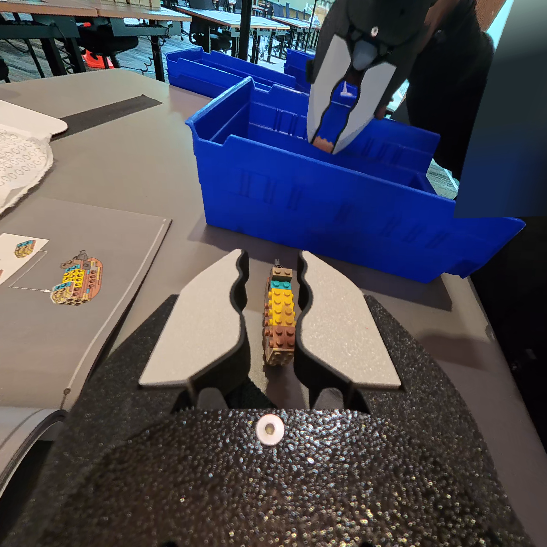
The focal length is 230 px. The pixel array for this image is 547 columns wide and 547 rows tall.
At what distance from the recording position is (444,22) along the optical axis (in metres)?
0.247

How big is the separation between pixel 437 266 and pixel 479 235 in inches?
1.84

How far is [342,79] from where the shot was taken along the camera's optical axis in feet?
0.778

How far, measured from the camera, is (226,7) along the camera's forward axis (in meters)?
4.287

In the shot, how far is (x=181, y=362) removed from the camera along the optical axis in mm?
67

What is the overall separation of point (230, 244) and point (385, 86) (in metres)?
0.226

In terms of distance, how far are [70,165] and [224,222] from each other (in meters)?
0.204

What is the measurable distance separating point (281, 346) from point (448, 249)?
0.187 metres

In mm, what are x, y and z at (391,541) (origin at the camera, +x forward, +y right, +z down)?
(36, 19, 42)

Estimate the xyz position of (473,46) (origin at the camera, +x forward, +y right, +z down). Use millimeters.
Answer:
(264, 230, -261)

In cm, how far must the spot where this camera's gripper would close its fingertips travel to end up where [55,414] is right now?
13.6

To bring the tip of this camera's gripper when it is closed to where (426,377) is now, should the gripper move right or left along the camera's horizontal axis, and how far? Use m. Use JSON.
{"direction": "right", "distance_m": 0.043}

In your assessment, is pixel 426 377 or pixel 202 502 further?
pixel 426 377

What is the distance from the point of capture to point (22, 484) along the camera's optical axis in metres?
0.110

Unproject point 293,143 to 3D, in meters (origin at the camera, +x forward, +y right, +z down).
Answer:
(0.351, 0.030, -0.199)

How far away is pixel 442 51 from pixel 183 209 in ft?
1.159

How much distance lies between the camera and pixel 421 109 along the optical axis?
1.066 ft

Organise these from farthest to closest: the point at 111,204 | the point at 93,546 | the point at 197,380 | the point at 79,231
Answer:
1. the point at 111,204
2. the point at 79,231
3. the point at 197,380
4. the point at 93,546

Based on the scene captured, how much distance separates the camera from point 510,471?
0.158 m

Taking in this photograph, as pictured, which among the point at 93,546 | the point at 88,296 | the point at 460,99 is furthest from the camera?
the point at 460,99

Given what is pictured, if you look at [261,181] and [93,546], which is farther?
[261,181]

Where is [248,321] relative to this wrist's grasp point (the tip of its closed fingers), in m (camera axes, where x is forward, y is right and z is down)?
(0.049, -0.020, 0.051)

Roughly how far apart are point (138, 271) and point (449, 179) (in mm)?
3747

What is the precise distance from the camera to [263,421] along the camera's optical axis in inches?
2.00

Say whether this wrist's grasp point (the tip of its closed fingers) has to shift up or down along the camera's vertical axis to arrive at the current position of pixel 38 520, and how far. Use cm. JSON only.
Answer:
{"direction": "down", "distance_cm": 5.5}

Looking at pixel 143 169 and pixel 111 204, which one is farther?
pixel 143 169

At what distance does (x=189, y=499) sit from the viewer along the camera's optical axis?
4.0cm
